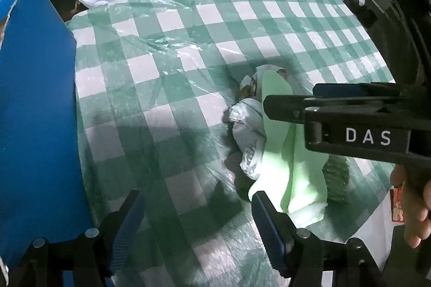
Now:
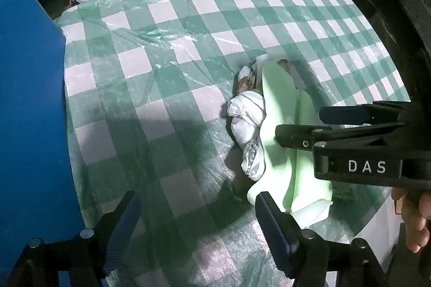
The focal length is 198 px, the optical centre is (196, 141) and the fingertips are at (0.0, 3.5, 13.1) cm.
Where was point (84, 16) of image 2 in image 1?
[94, 22]
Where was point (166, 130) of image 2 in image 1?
[172, 133]
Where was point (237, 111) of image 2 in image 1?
[237, 116]
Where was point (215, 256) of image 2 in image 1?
[216, 253]
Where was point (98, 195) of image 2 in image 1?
[106, 191]
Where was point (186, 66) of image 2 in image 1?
[191, 73]
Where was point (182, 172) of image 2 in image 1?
[186, 172]
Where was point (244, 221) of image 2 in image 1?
[243, 219]
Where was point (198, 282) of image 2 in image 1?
[199, 278]
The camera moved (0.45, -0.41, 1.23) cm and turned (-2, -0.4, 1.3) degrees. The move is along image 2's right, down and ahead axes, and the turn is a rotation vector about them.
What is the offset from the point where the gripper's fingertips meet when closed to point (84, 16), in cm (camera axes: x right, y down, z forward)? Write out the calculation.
In image 1: (94, 22)
Lens distortion: too large to triangulate
Depth by eye ≈ 17.8 cm
Right of the camera ≈ -13.7 cm
Down from the camera ≈ -15.3 cm
From the fingertips = (right, down, depth) - fingertips = (-13.7, -15.3, 17.8) - (0.0, 3.5, 13.1) = (-13.7, -18.8, 4.7) cm
Is that point where the fingertips would close? no
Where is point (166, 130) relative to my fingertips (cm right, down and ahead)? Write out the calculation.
In image 1: (172, 133)
Lens distortion: small
With the camera's turn undone = (172, 133) rotated by (2, 0.4, -1.3) degrees = (173, 127)
Parallax in x = 173 - 166 = 7 px, too small to triangulate
Depth by eye ≈ 17.6 cm
Right of the camera = (x - centre x) * depth / focal length = (166 - 196) * 17.6 / 198 = -2.7 cm
Down from the camera = (y - centre y) * depth / focal length = (130 - 141) * 17.6 / 198 = -1.0 cm
From the fingertips = (right, down, depth) - fingertips = (-2.7, -1.0, 17.6) - (0.0, 3.5, 13.1) = (-2.7, -4.5, 4.5) cm
Is that point where the fingertips would close? no
